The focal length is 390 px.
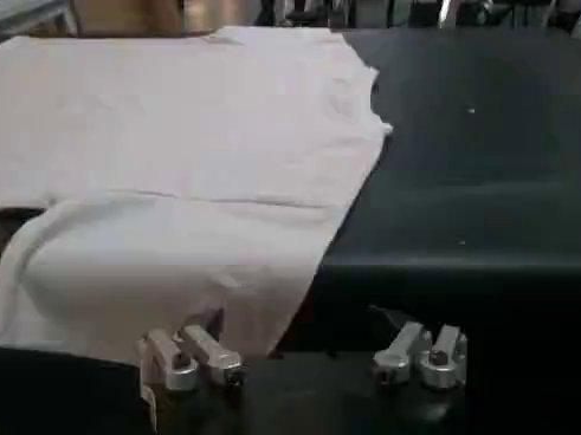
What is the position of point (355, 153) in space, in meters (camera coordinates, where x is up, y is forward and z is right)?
(0.056, 0.339, 0.056)

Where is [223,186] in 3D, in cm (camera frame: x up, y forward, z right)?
(2.4, 30.2, -5.3)

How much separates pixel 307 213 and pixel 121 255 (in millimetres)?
123

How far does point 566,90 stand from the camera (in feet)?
1.521

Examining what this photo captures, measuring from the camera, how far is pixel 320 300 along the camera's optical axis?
0.778ft

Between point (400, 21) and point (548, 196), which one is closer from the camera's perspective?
point (548, 196)

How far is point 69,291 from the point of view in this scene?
0.225 metres

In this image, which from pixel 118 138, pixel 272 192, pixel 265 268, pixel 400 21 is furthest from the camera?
pixel 400 21

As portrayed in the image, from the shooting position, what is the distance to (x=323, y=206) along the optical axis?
10.92 inches

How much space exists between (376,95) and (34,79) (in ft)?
1.480

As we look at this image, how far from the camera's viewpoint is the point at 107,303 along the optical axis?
8.91 inches

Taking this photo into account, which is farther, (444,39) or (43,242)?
(444,39)

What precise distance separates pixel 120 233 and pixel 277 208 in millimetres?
105

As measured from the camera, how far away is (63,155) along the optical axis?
346mm

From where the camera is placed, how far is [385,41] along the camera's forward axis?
631 mm

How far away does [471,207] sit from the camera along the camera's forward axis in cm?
28.6

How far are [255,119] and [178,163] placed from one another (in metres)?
0.104

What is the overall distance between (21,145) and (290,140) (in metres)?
0.258

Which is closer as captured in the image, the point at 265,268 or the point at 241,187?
the point at 265,268

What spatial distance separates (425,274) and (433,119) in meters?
0.222

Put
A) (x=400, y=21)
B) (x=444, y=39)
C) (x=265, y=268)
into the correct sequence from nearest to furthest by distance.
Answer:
(x=265, y=268)
(x=444, y=39)
(x=400, y=21)

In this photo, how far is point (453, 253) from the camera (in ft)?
0.811

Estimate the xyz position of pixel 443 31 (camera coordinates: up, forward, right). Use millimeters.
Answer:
(324, 681, 266)
